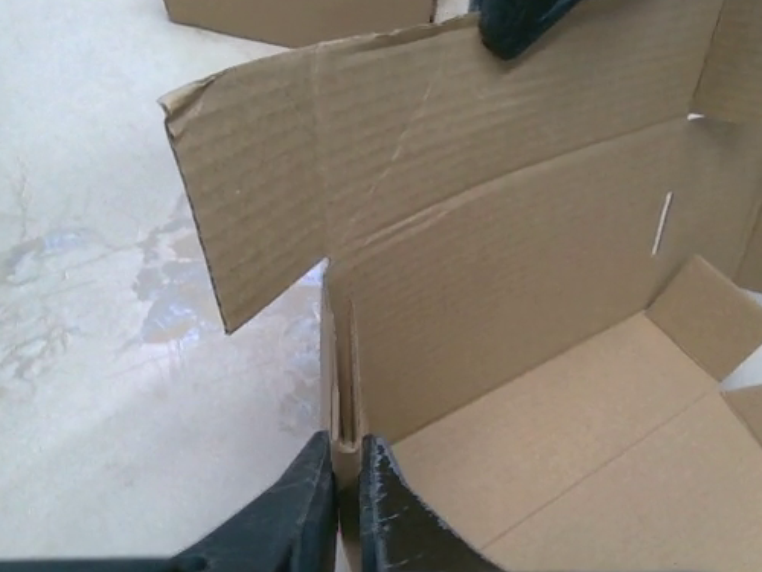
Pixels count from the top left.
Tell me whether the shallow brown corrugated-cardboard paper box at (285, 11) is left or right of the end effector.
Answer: left
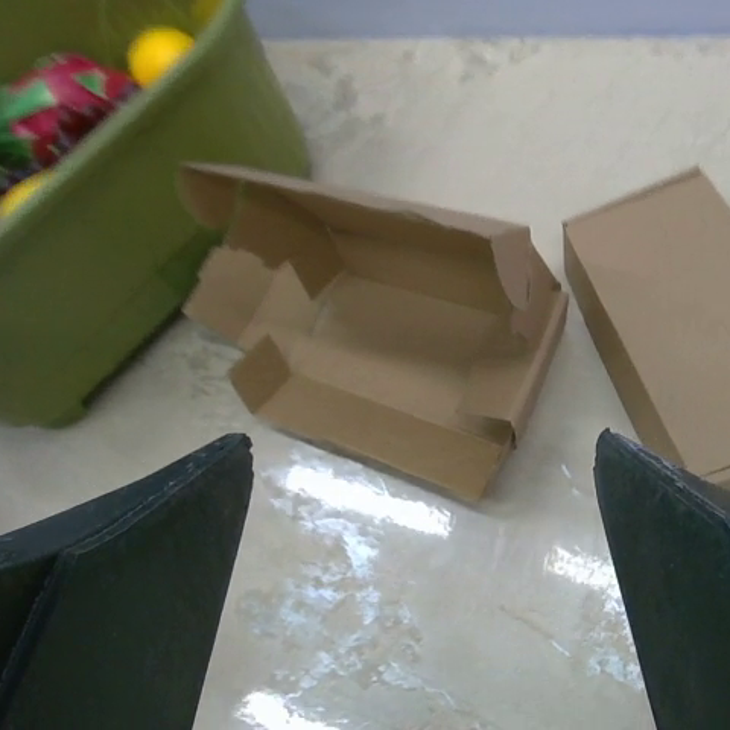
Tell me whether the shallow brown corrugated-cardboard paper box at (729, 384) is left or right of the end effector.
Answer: right
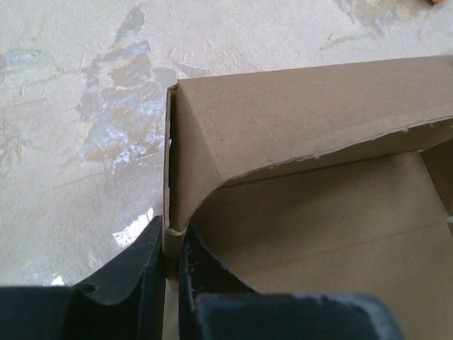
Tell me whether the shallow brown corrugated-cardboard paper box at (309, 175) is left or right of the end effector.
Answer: right
